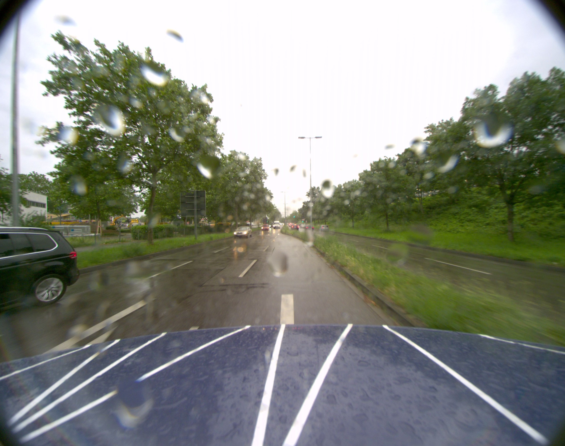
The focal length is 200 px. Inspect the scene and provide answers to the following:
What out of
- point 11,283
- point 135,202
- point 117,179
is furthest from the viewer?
point 135,202

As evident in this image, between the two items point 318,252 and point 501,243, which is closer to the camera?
point 318,252

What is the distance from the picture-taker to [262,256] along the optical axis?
10.7 metres

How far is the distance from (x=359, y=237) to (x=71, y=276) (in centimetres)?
2580

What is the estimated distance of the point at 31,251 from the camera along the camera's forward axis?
403 cm

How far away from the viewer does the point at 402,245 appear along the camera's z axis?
54.0 ft

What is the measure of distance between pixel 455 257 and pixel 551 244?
585 centimetres

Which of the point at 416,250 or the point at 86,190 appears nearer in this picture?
the point at 86,190

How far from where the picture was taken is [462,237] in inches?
651

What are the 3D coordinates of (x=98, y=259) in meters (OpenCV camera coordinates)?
(-8.29, 1.56, 8.89)

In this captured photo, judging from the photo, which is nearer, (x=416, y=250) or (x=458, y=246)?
(x=458, y=246)

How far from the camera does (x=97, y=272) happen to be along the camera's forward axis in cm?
772

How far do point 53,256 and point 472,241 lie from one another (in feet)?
71.3

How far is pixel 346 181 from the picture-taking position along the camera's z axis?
1671 inches

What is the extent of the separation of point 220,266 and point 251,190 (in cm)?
3061

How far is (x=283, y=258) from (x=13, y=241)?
26.6 feet

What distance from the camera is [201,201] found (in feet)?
66.5

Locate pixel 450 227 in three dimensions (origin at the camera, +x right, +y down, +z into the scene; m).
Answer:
(17.67, 0.25, 21.06)

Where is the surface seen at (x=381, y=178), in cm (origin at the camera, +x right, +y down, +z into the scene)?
(1195, -574, 2417)

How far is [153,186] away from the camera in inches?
552

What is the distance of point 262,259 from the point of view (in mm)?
9538

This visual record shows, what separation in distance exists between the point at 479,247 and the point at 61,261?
58.0ft

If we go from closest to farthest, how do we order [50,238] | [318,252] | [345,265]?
[50,238] → [345,265] → [318,252]
